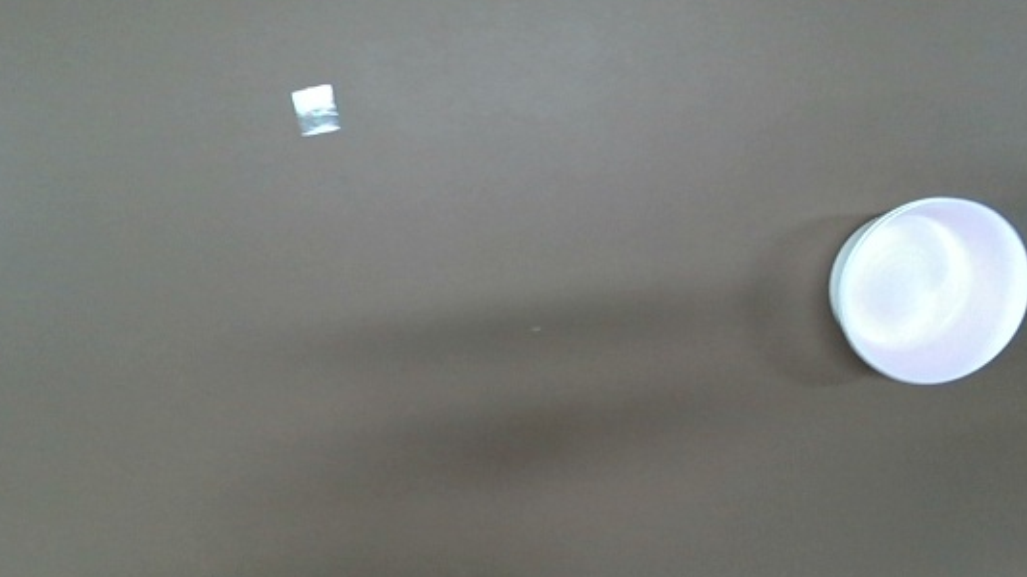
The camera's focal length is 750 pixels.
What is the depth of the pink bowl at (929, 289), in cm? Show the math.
Physical size ≈ 11.9 cm
Opposite edges: (894, 211), (974, 371)
Size in the image = sqrt((974 - 894)^2 + (371 - 211)^2) = 179 px
Depth = focal length * physical size / size in the image = 750 * 11.9 / 179 = 49.9 cm
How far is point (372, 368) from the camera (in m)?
0.528
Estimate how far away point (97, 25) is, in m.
0.486
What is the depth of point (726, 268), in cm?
51.5
